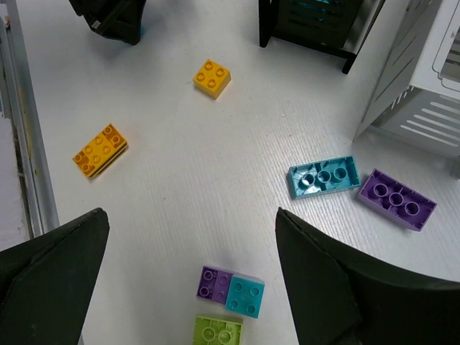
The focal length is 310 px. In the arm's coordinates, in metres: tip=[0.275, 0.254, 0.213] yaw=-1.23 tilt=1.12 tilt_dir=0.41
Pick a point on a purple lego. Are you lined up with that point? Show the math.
Purple lego: at (382, 192)
Where the gripper would land if lowered straight down: (226, 238)
Offset right in the picture ≈ 0.157 m
Offset up in the picture ≈ 0.043 m
Picture right, in the arm's axes = (cos(yaw), sin(yaw)) = (cos(-1.23), sin(-1.23)) = (0.334, -0.942)
Picture up, in the arm's axes = (-sin(yaw), cos(yaw)) = (0.942, 0.334)
Move = offset right * picture right + offset up * picture up = 0.157 * (0.334, -0.942) + 0.043 * (0.942, 0.334) = (0.093, -0.134) m
Goal = tip + move = (0.275, 0.254) + (0.093, -0.134) = (0.368, 0.120) m
Distance to move = sqrt(0.093^2 + (-0.134)^2) = 0.163 m
Lined up (within 0.02 m)? 0.163 >= 0.02, so no
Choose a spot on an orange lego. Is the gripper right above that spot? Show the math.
Orange lego: at (109, 144)
Where the gripper would land if lowered straight down: (226, 238)
Offset right in the picture ≈ -0.134 m
Offset up in the picture ≈ 0.108 m
Picture right, in the arm's axes = (cos(yaw), sin(yaw)) = (cos(-1.23), sin(-1.23)) = (0.334, -0.942)
Picture up, in the arm's axes = (-sin(yaw), cos(yaw)) = (0.942, 0.334)
Move = offset right * picture right + offset up * picture up = -0.134 * (0.334, -0.942) + 0.108 * (0.942, 0.334) = (0.057, 0.162) m
Goal = tip + move = (0.275, 0.254) + (0.057, 0.162) = (0.332, 0.416) m
Distance to move = sqrt(0.057^2 + 0.162^2) = 0.172 m
Lined up (within 0.02 m)? 0.172 >= 0.02, so no
